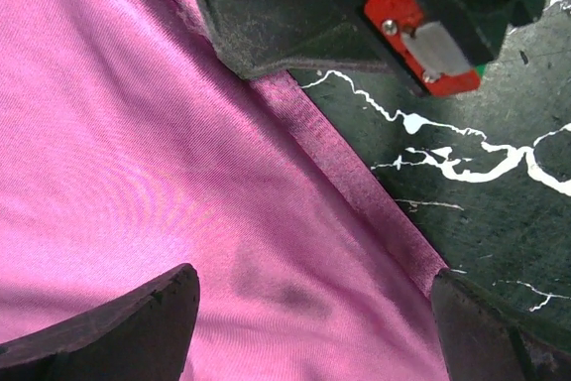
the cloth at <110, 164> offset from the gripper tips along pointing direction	36 mm.
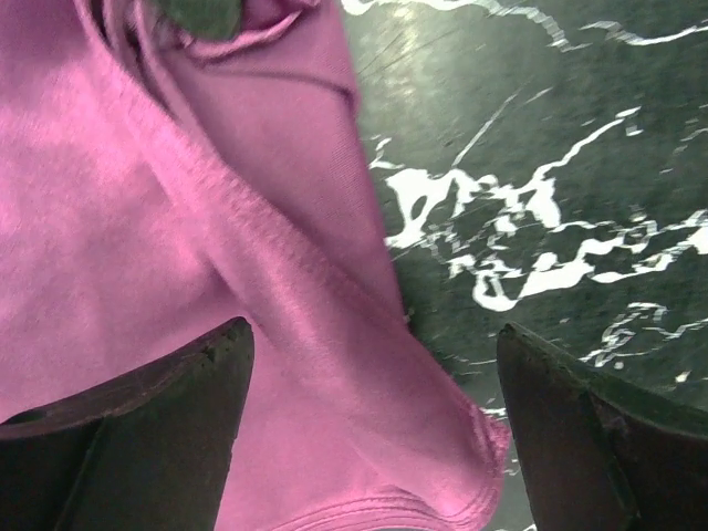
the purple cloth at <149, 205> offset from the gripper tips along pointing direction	22 mm.
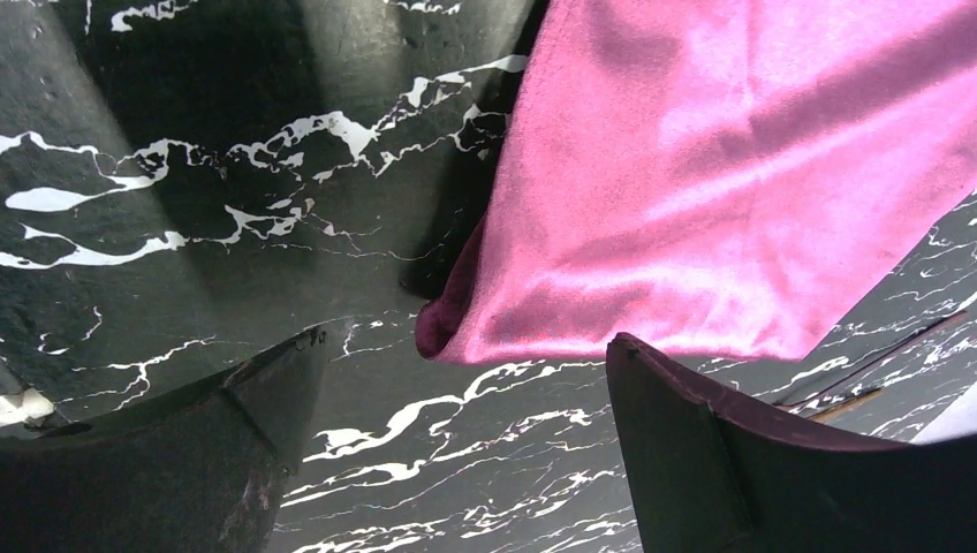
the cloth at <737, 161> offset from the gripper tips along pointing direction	66 mm.
